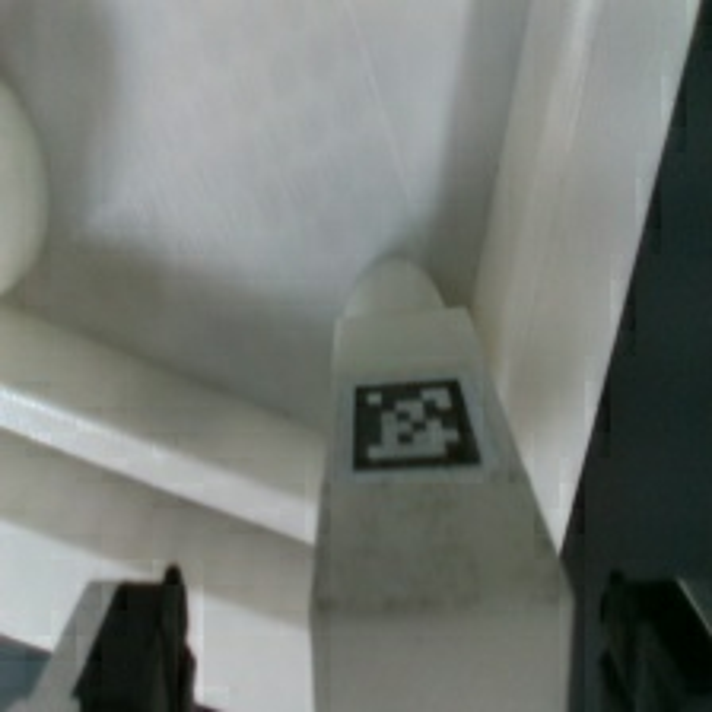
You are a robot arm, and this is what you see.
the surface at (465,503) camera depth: 3 inches
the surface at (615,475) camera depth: 6 inches
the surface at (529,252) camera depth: 5 inches
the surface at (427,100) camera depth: 5 inches
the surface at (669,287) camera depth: 6 inches
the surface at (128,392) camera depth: 5 inches
